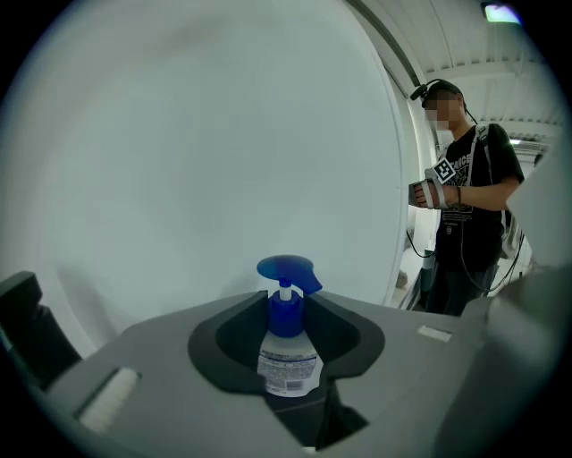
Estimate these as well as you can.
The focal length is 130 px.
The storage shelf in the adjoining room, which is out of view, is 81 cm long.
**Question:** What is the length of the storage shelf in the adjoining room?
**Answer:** The storage shelf in the adjoining room is 81 cm long.

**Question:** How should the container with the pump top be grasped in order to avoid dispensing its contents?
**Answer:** It should be held gently around the body and kept upright, without pressing down on the pump.

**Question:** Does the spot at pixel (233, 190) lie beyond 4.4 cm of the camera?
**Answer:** Yes

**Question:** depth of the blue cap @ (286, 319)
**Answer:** Around 8.6 cm

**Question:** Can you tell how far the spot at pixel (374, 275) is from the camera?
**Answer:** Around 25.6 cm

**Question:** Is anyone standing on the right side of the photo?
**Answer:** Yes, a person is standing on the right side of the photo.

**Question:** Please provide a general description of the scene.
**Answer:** A container with a blue pump top and a white label stands on a grey surface, near the dark jaws of a gripper. Behind it is a large, plain white panel. To the right, a person in dark clothing and headgear stands in a room with a light ceiling.

